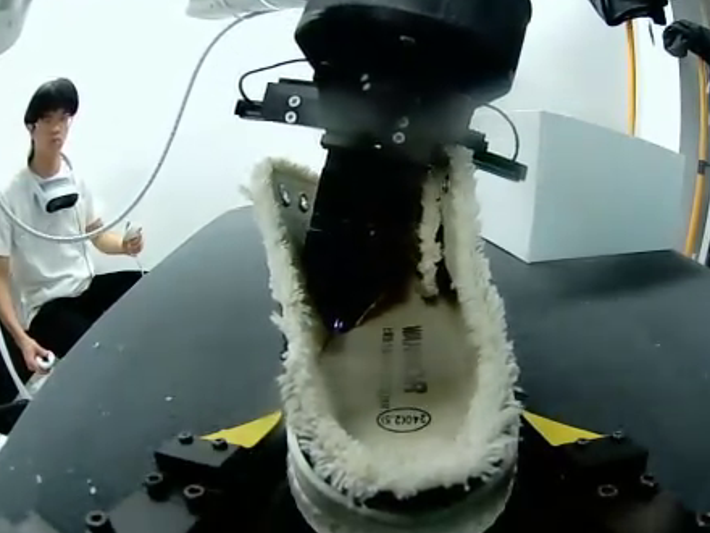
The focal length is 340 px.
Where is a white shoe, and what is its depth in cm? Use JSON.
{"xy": [399, 406], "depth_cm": 11.0}
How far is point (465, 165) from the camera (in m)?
0.13
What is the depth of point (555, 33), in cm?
105.1
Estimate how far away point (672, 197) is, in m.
0.34
